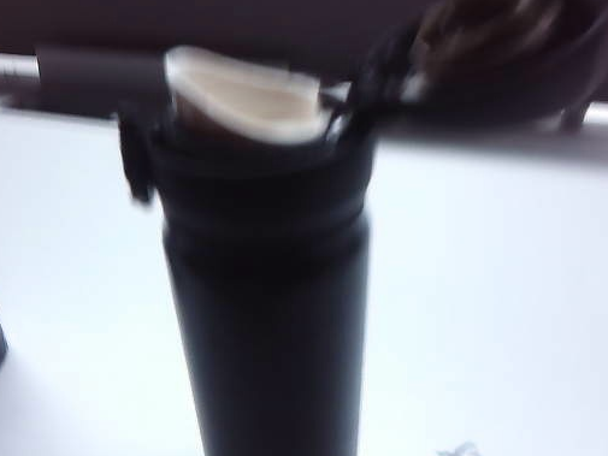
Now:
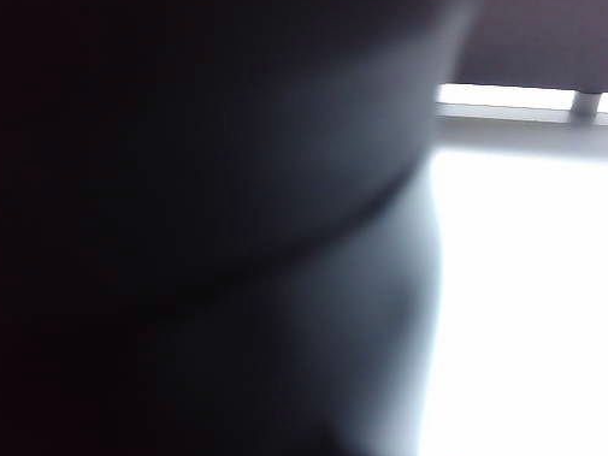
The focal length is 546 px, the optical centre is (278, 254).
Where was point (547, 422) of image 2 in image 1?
[490, 349]
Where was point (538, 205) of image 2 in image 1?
[518, 198]
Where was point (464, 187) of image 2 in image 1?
[462, 181]
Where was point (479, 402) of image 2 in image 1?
[447, 335]
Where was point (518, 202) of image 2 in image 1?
[502, 196]
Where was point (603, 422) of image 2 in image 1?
[528, 350]
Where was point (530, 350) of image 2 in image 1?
[488, 304]
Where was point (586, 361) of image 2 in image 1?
[526, 312]
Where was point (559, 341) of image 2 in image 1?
[510, 298]
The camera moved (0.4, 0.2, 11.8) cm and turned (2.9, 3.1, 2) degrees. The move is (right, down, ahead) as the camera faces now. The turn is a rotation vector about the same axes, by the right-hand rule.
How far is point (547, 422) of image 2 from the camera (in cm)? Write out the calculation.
Same point in image 1: (490, 349)
Lens distortion: small
Corrected for the turn = (490, 349) rotated by (-2.9, -3.1, -2) degrees = (462, 369)
Parallax in x = 462 - 547 = -85 px
Pixels from centre = 462 - 278 = 184 px
Depth = (focal length * move right - pixels from centre * move ahead) / parallax = (546 * 0.4 - 184 * 11.8) / (-85) = (218.4 - 2171.2) / (-85) = -1952.8 / (-85) = 23.0 cm
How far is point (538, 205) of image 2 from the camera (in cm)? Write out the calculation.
Same point in image 1: (518, 198)
Lens distortion: small
Corrected for the turn = (518, 198) rotated by (-2.9, -3.1, -2) degrees = (481, 219)
Parallax in x = 481 - 538 = -57 px
Pixels from centre = 481 - 278 = 203 px
Depth = (focal length * move right - pixels from centre * move ahead) / parallax = (546 * 0.4 - 203 * 11.8) / (-57) = (218.4 - 2395.4) / (-57) = -2177 / (-57) = 38.2 cm
